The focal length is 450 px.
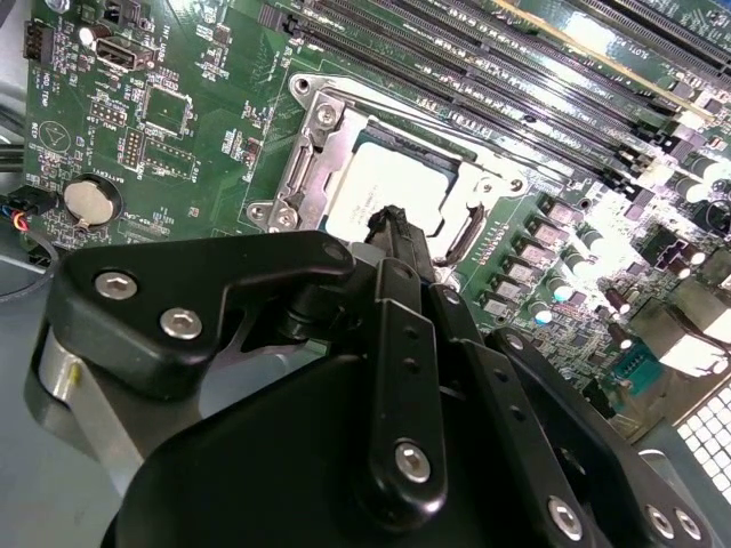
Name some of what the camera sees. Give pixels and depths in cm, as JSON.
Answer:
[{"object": "cpu", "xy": [394, 184], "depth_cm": 18.1}, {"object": "capacitors", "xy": [696, 191], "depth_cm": 18.0}]

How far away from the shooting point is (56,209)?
0.20 meters

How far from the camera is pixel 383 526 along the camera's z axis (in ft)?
0.20

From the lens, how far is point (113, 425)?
6.7 cm

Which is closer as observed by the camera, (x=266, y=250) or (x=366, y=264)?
(x=266, y=250)

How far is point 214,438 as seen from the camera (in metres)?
0.06

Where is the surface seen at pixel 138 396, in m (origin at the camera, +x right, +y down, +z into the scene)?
(-0.036, 0.020, 0.071)

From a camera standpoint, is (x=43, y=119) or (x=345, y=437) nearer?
(x=345, y=437)

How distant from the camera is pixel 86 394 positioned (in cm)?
7.1

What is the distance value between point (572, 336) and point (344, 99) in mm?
161

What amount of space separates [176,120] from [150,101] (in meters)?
0.01

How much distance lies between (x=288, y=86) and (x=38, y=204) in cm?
11.6

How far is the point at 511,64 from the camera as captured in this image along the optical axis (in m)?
0.16

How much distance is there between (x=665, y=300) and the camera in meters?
0.22

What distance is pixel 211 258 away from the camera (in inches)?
3.58

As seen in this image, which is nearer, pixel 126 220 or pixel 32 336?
pixel 32 336

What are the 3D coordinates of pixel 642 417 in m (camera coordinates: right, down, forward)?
(0.140, 0.074, 0.225)

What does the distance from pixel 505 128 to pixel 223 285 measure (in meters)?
0.13
